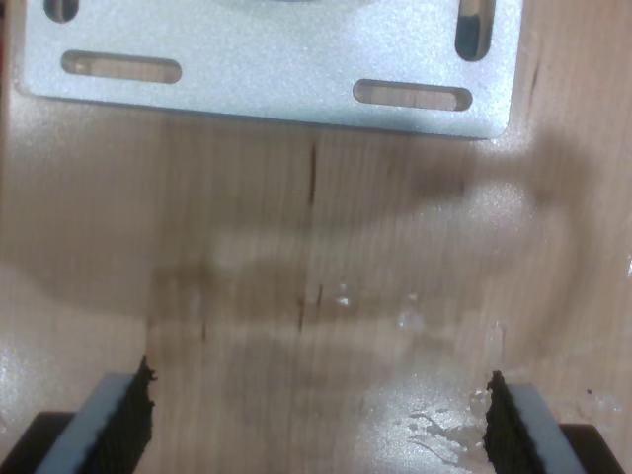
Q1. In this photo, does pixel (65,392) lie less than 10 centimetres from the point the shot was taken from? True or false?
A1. false

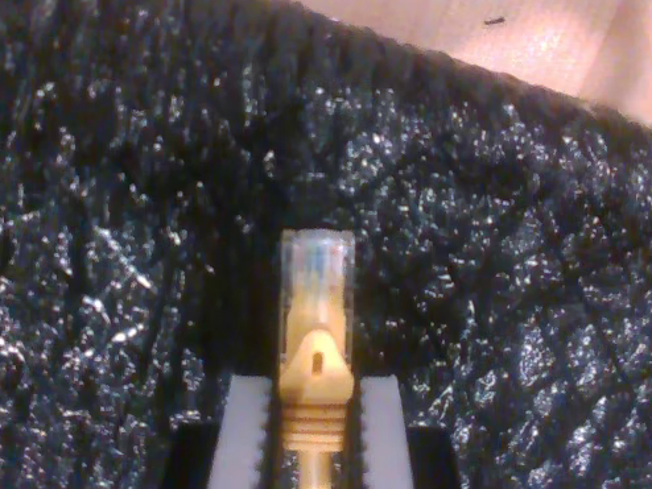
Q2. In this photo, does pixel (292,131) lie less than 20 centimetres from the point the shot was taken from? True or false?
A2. true

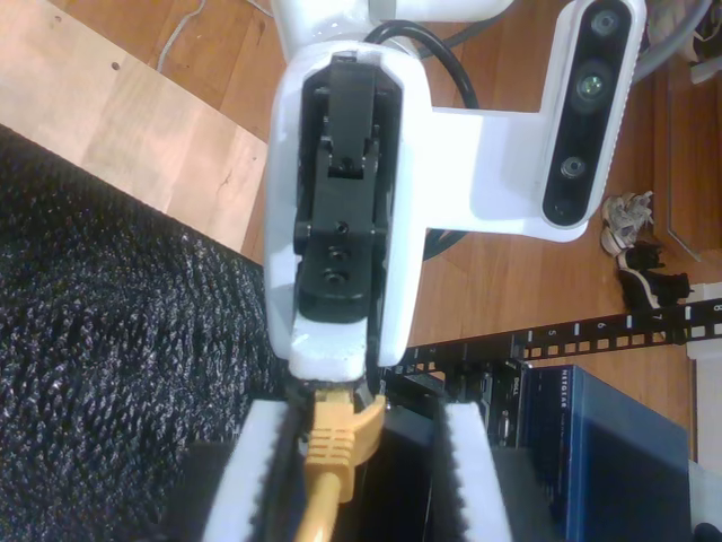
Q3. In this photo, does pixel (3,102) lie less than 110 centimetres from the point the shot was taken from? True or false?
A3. true

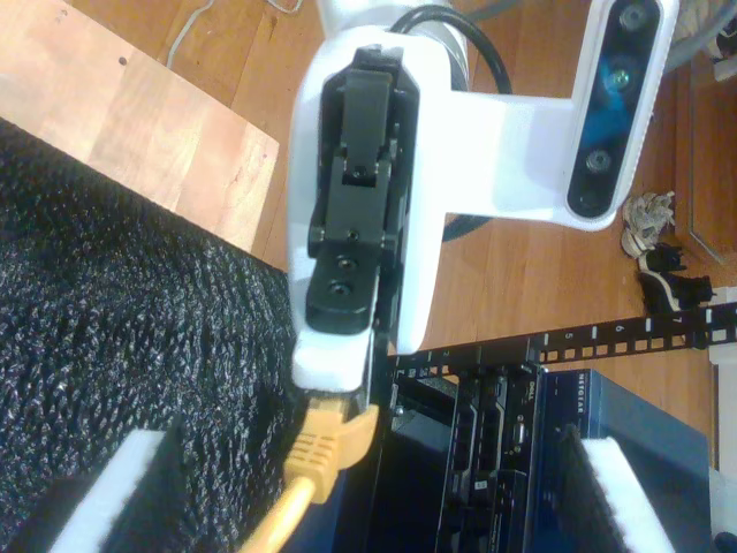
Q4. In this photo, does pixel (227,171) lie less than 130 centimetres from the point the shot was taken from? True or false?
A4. true

